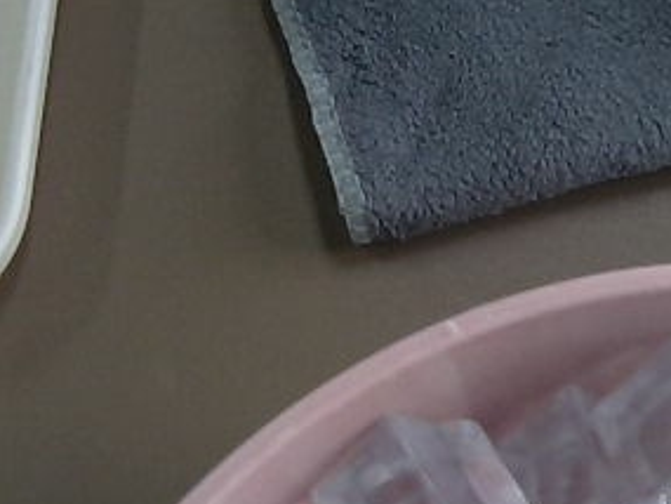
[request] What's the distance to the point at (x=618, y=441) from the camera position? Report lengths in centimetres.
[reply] The point at (x=618, y=441) sits about 16.1 cm away.
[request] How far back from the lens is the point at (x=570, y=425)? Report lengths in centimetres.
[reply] Roughly 16.6 cm from the viewpoint.
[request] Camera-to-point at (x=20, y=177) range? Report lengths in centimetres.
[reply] Maybe 25.4 cm.
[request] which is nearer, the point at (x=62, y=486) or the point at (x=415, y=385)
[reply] It's the point at (x=415, y=385).
